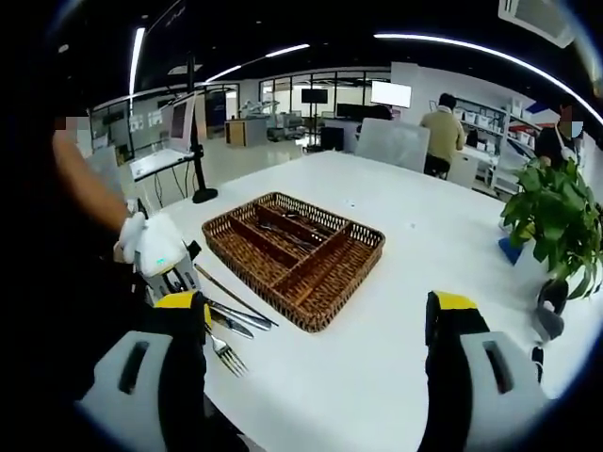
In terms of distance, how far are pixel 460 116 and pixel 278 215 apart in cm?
517.0

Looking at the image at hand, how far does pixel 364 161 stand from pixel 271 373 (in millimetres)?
1194

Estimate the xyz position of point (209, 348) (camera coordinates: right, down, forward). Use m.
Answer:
(-0.151, 0.207, 0.212)

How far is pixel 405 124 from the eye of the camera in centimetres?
104.8

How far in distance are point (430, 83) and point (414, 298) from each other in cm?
536.5

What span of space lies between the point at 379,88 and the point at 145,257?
11.197ft

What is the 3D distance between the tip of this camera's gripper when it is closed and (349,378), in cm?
18.3

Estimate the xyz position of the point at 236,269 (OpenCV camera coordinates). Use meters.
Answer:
(-0.140, 0.113, 0.344)

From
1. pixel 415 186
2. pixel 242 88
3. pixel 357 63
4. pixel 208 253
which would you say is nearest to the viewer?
pixel 208 253

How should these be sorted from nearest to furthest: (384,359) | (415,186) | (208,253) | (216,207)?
(384,359) → (208,253) → (216,207) → (415,186)

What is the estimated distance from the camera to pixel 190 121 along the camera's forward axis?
0.597 m

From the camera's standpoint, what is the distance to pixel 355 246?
0.447 m

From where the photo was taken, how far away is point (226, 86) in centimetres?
523.1

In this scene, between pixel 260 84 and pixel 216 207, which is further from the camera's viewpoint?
pixel 260 84

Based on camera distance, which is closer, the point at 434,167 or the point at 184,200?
the point at 184,200

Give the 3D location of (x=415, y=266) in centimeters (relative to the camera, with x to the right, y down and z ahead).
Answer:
(22.8, 12.4, 38.4)

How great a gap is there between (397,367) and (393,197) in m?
0.613

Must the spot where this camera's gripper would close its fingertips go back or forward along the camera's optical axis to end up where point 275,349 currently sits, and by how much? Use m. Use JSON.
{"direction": "forward", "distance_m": 0.102}

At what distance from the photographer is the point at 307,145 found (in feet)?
15.675

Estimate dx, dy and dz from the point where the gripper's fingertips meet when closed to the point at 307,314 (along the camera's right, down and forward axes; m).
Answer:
(-0.017, 0.087, 0.114)

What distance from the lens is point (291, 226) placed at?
465 mm

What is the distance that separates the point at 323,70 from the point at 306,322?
20.916 ft

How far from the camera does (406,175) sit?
0.985m

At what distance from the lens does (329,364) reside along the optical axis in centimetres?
21.0

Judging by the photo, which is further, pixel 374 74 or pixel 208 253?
pixel 374 74

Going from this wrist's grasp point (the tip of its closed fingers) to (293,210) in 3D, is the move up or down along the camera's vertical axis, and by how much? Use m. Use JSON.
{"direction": "up", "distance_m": 0.053}

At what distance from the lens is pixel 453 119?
169.6cm
